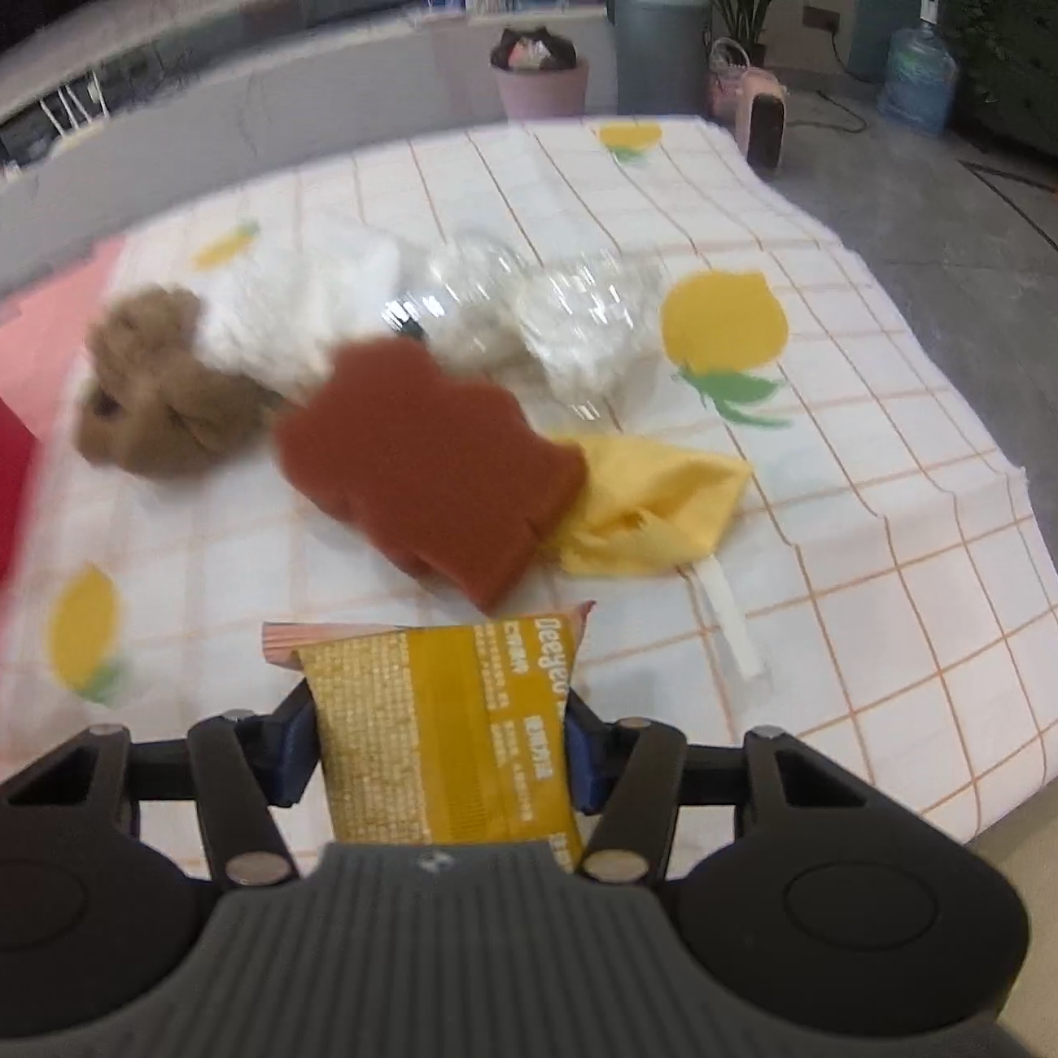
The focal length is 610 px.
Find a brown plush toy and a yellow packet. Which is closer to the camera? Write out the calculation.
Brown plush toy: pixel (155, 413), depth ≈ 25.0 cm
Yellow packet: pixel (440, 725), depth ≈ 11.1 cm
Comparison: 11.1 < 25.0
Answer: yellow packet
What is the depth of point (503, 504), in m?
0.195
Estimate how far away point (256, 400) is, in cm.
26.5
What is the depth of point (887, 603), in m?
0.193
